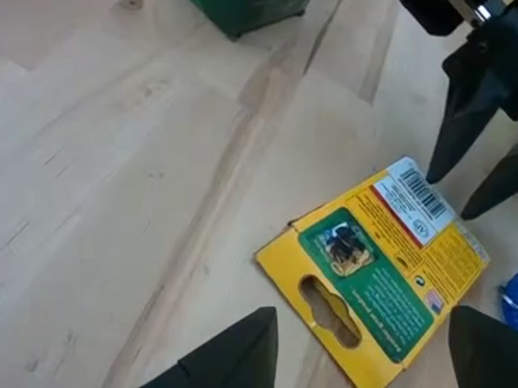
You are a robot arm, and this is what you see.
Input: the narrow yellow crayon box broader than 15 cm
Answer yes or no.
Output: no
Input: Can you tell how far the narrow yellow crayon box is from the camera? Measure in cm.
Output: 19.6 cm
